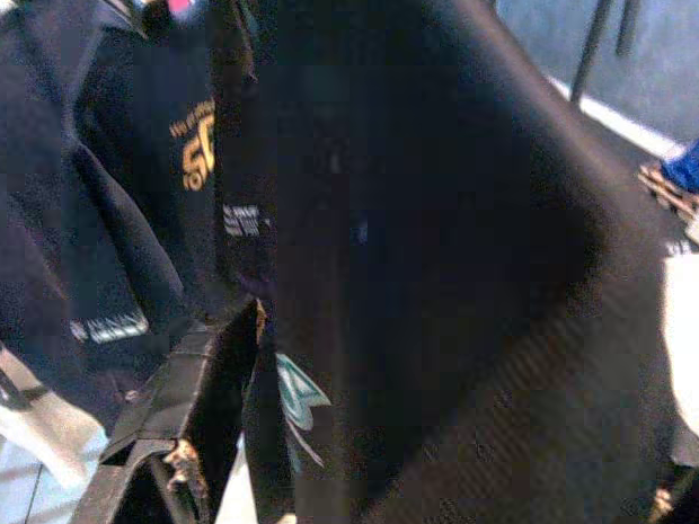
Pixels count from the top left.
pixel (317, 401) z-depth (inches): 3.0
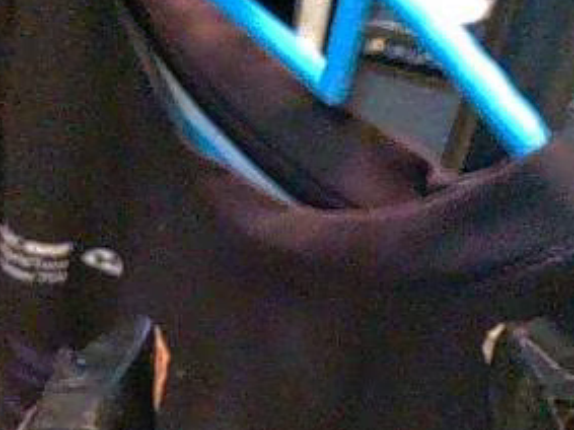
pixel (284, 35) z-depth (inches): 7.7
